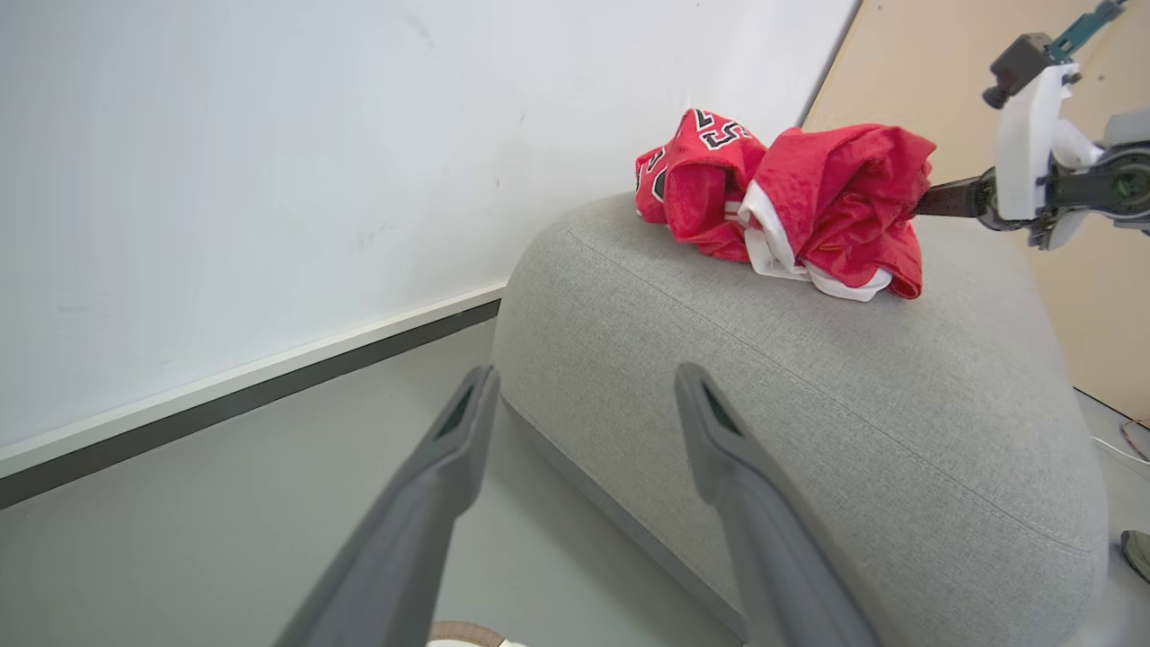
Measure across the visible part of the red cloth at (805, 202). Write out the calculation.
Real size ≈ 22.1 cm
Endpoints: (637, 187), (912, 213)
Size in pixels = √((912 − 637)² + (213 − 187)²) = 276 px
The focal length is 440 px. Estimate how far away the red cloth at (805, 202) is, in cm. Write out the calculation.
Depth = focal length × real size / size in pixels = 440 × 22.1 / 276 = 35.2 cm
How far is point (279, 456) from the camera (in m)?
0.509
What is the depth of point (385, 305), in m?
0.619
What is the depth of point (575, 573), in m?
0.495
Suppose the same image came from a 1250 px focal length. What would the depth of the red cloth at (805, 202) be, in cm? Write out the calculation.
Depth = focal length × real size / size in pixels = 1250 × 22.1 / 276 = 100.1 cm
